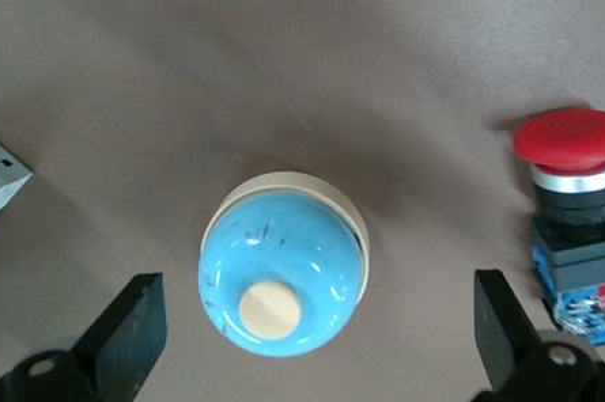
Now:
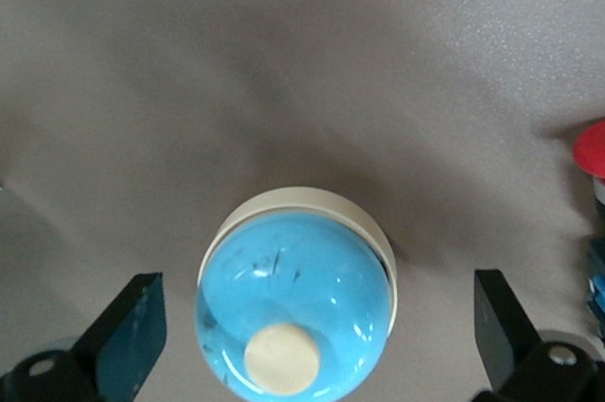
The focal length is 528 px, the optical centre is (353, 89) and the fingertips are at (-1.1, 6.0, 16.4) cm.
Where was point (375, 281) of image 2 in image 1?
[349, 251]
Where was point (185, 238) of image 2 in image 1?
[191, 214]
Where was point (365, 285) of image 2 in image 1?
[340, 254]
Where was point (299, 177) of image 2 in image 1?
[287, 162]
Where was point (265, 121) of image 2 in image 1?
[259, 114]
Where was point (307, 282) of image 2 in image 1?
[291, 248]
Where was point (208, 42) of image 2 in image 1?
[211, 43]
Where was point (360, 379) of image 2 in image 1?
[335, 332]
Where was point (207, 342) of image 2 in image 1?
[209, 298]
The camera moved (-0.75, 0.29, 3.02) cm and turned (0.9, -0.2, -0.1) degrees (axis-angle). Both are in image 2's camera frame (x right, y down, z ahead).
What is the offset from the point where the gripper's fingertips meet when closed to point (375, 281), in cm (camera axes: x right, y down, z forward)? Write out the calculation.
In image 1: (349, 251)
Lens distortion: small, but the point shifts too little to triangulate reliably
Estimated depth ≈ 15.0 cm
Right of the camera = (x − centre x) × depth / focal length = (375 − 353) × 15.0 / 528 = 0.6 cm
Down from the camera = (y − centre y) × depth / focal length = (281 − 89) × 15.0 / 528 = 5.5 cm
Offset = (right, down, depth) − fingertips = (0.6, 5.5, 15.0) − (-1.1, 6.0, 16.4) = (1.7, -0.5, -1.4) cm
Between the fingers? yes
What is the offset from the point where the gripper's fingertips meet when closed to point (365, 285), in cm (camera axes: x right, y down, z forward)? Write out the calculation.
In image 1: (340, 254)
Lens distortion: small
With the camera's turn undone = (340, 254) rotated by (-0.9, 0.2, 0.1) degrees = (341, 263)
Parallax in x = 341 − 365 = -24 px
Pixels from centre = 341 − 353 = -12 px
Depth = (focal length × move right − pixels from centre × move ahead) / parallax = (528 × (-0.75) − (-12) × 3.02) / (-24) = (-396 − (-36.24)) / (-24) = -359.76 / (-24) = 15.0 cm
Right of the camera = (x − centre x) × depth / focal length = (365 − 353) × 15.0 / 528 = 0.3 cm
Down from the camera = (y − centre y) × depth / focal length = (285 − 89) × 15.0 / 528 = 5.6 cm
Offset = (right, down, depth) − fingertips = (0.3, 5.6, 15.0) − (-1.1, 6.0, 16.4) = (1.4, -0.4, -1.4) cm
Between the fingers? yes
